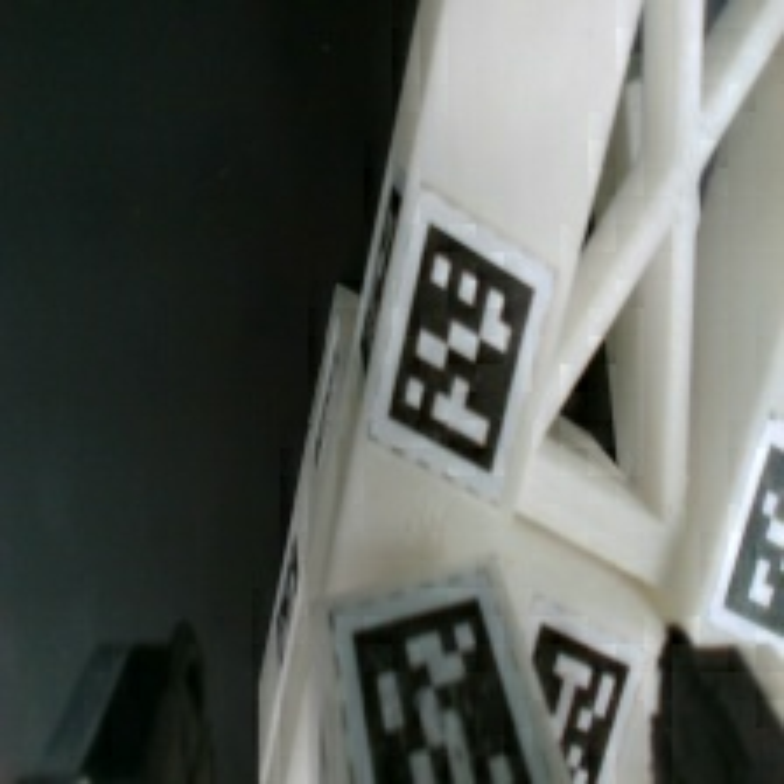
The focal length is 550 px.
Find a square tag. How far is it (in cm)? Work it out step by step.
Location: (449, 379)
Opposite edges: (382, 328), (529, 361)
Span in pixels = √((529 − 382)² + (361 − 328)²) = 151 px
Physical span ≈ 2.7 cm
Distance = focal length × physical span ÷ span in pixels = 550 × 2.7 ÷ 151 = 9.8 cm
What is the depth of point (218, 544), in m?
0.203
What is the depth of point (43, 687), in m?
0.204
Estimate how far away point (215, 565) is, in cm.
20.4
